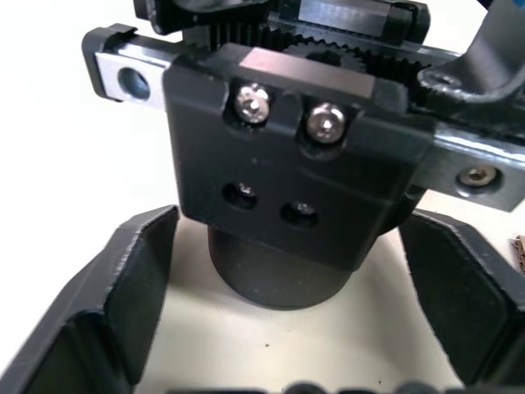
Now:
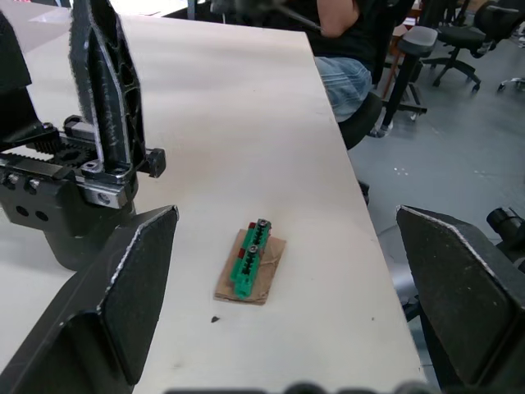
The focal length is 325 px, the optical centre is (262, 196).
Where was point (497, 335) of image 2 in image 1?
on the gripper
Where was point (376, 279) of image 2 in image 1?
out of view
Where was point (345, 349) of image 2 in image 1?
out of view
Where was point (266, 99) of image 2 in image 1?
hidden
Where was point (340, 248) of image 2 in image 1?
out of view
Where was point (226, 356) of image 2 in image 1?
out of view
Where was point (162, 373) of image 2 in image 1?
out of view
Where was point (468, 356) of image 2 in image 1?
on the gripper
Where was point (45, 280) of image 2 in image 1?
[208, 314]
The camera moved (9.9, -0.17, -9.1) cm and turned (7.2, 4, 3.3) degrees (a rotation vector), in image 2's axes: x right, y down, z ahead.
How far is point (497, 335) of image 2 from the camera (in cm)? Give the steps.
Same point in image 1: it moves with the camera, so can't triangulate
Estimated depth ≈ 6.0 cm
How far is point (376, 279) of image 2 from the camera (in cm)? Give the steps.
Same point in image 1: out of view, so can't triangulate
Estimated depth ≈ 19.1 cm
